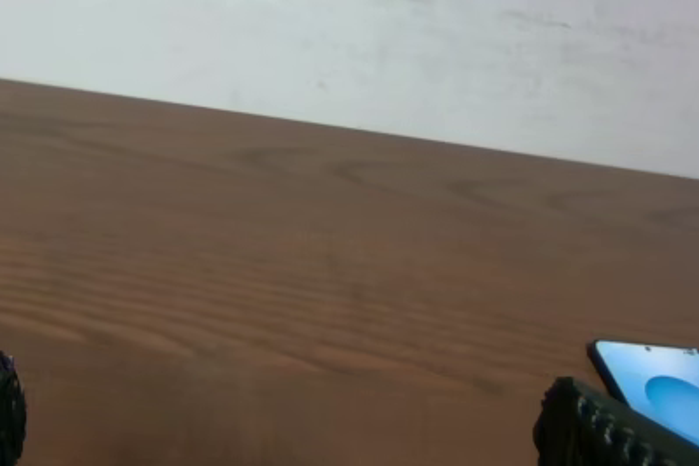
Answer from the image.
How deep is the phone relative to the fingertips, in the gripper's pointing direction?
18.9 cm.
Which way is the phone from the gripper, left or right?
Right.
